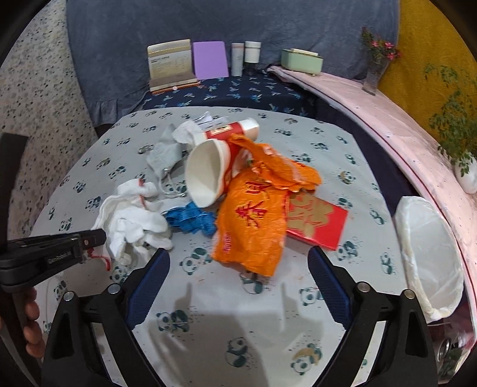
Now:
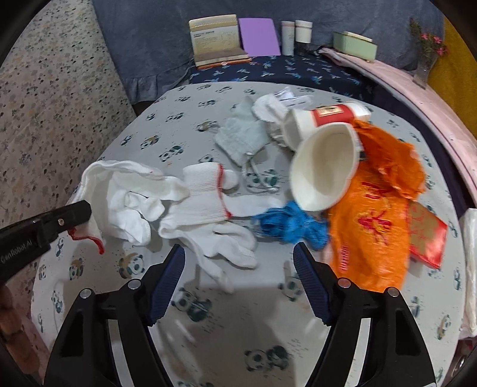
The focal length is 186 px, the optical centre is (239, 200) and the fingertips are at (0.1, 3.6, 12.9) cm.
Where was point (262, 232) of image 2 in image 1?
[168, 224]
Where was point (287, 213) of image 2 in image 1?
[182, 209]
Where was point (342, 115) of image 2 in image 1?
[230, 132]
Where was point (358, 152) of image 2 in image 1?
[226, 158]
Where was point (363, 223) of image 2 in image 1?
[239, 212]
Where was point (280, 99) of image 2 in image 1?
[199, 123]
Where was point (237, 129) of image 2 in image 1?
[161, 151]
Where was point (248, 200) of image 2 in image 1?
[162, 203]
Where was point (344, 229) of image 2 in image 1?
[227, 218]
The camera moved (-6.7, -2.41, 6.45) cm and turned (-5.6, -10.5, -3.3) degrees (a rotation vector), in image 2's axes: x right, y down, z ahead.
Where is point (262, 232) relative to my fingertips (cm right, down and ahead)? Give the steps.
Match in image 1: (168, 224)
Lens distortion: too large to triangulate
Estimated depth: about 16.1 cm
Right of the camera = (x - centre x) * depth / focal length = (262 - 239) * 16.1 / 186 = 2.0 cm
Down from the camera = (y - centre y) * depth / focal length = (232 - 200) * 16.1 / 186 = 2.8 cm
Offset = (right, down, depth) - fingertips = (2.0, 2.8, 16.1) - (0.1, 3.6, 12.9) = (1.9, -0.8, 3.2) cm
Between the fingers? no
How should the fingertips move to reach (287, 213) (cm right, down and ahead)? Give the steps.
Match in image 1: (182, 209)
Lens distortion: small
Corrected for the turn = (182, 209) rotated by (5.6, 10.5, 3.3) degrees = (218, 189)
Parallax in x = 218 - 287 = -69 px
Pixels from centre = 218 - 239 = -21 px
Depth = (focal length * move right - pixels from centre * move ahead) / parallax = (186 * (-6.7) - (-21) * 6.45) / (-69) = (-1246.2 - (-135.45)) / (-69) = -1110.75 / (-69) = 16.1 cm
Right of the camera = (x - centre x) * depth / focal length = (287 - 239) * 16.1 / 186 = 4.2 cm
Down from the camera = (y - centre y) * depth / focal length = (213 - 200) * 16.1 / 186 = 1.1 cm
Offset = (right, down, depth) - fingertips = (4.2, 1.1, 16.1) - (0.1, 3.6, 12.9) = (4.1, -2.5, 3.2) cm
Between the fingers? no
